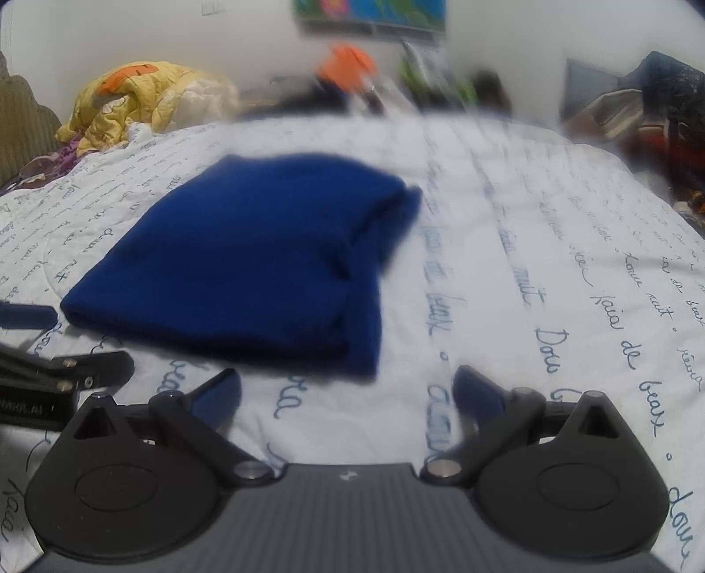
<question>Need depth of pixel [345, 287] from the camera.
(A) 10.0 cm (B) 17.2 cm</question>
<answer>(B)</answer>
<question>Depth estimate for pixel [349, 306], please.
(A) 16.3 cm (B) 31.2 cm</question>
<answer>(A)</answer>
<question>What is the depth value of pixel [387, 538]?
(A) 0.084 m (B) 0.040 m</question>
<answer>(B)</answer>
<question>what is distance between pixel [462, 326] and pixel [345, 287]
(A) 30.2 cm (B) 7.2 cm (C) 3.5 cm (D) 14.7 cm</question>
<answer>(B)</answer>
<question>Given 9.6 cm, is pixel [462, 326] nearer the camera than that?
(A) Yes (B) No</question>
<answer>(B)</answer>
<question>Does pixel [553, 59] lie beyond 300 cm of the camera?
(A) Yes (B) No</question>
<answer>(B)</answer>
